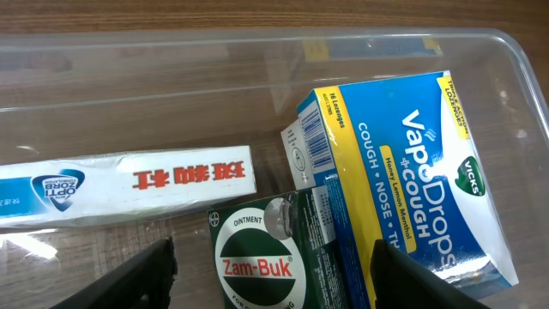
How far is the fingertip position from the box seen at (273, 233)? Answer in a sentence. The box seen at (273, 233) lies roughly 2.1cm from the fingertips.
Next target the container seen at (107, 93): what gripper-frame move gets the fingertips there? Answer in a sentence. To bring the fingertips to the container seen at (107, 93), the gripper must move 10.1cm to the left, 3.2cm up and 9.7cm forward.
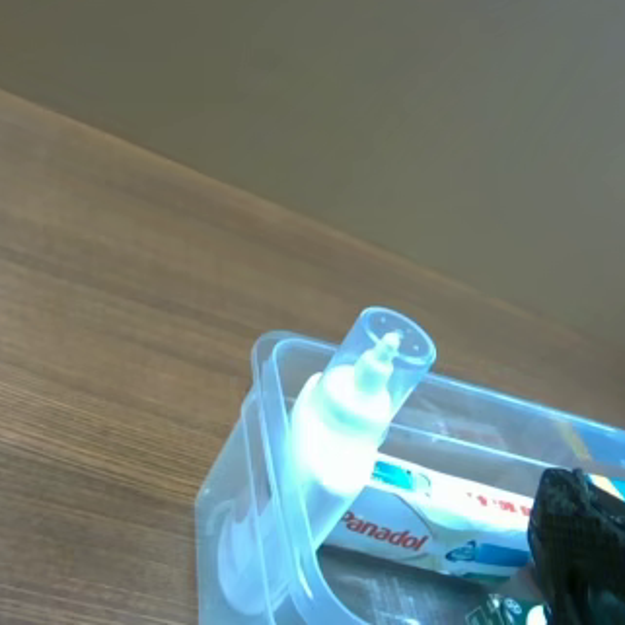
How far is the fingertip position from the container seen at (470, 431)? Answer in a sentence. The container lies roughly 27.6cm from the fingertips.
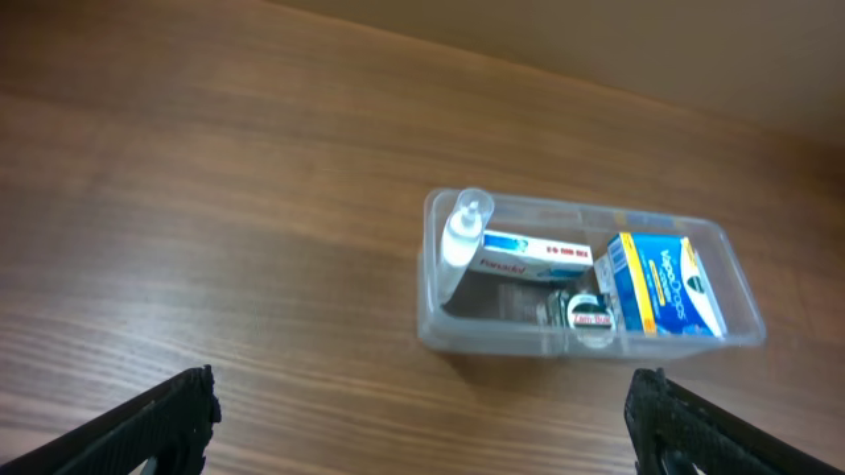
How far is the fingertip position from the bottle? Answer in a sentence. The bottle lies roughly 25.0cm from the fingertips.
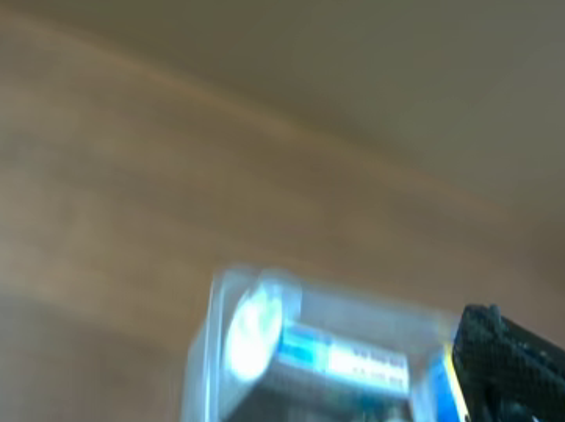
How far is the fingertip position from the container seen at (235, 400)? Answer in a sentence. The container lies roughly 28.2cm from the fingertips.
